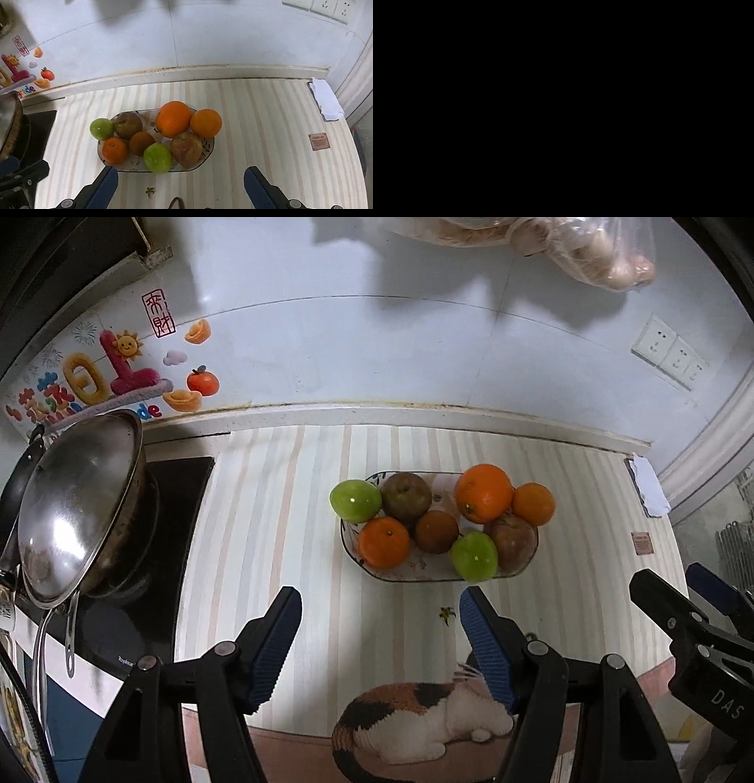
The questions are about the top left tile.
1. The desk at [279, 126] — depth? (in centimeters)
39.8 centimeters or so.
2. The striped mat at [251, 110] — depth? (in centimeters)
43.3 centimeters or so.
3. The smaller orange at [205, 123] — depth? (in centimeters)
33.9 centimeters or so.
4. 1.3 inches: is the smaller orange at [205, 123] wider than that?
Yes.
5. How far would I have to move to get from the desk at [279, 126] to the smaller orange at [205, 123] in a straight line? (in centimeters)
21.7 centimeters or so.
